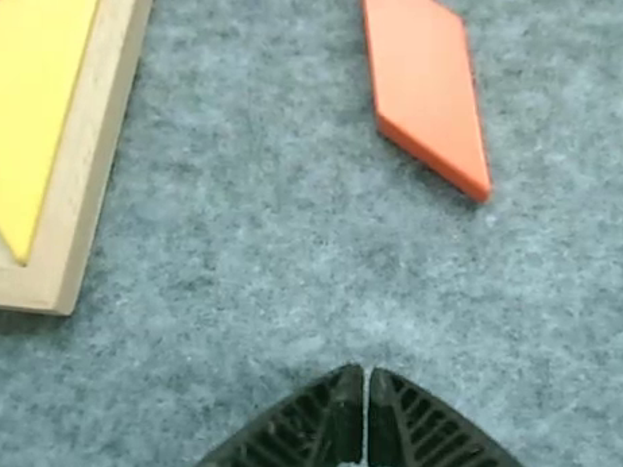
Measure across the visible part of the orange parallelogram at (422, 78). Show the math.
Real size ≈ 2.6 cm
Opposite edges: (373, 87), (473, 70)
Size in the image = √((473 − 373)² + (87 − 70)²) = 101 px
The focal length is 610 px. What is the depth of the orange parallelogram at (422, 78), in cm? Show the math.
Distance = focal length × real size ÷ size in the image = 610 × 2.6 ÷ 101 = 15.7 cm
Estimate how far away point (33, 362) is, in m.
0.147
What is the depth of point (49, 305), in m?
0.141
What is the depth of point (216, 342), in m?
0.147
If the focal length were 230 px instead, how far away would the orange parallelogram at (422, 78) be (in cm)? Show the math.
Distance = focal length × real size ÷ size in the image = 230 × 2.6 ÷ 101 = 5.9 cm
